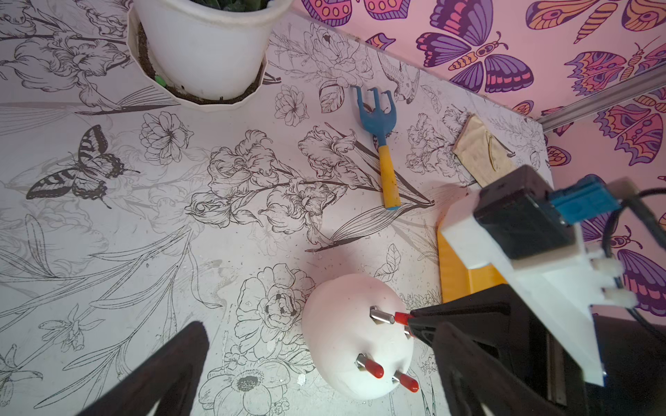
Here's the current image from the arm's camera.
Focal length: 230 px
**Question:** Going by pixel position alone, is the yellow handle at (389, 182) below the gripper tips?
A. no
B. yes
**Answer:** A

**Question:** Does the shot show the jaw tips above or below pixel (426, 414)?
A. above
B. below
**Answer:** A

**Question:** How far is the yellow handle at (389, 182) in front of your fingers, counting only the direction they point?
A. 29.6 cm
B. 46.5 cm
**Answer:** A

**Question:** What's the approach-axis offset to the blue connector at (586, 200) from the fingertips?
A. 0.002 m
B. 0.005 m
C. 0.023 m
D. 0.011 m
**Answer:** C

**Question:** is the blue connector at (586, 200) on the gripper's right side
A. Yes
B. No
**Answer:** A

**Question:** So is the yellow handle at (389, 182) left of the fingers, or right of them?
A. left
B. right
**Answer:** B

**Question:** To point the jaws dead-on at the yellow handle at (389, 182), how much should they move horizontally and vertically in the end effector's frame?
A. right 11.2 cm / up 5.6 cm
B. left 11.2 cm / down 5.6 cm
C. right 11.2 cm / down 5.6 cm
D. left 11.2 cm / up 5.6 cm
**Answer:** C

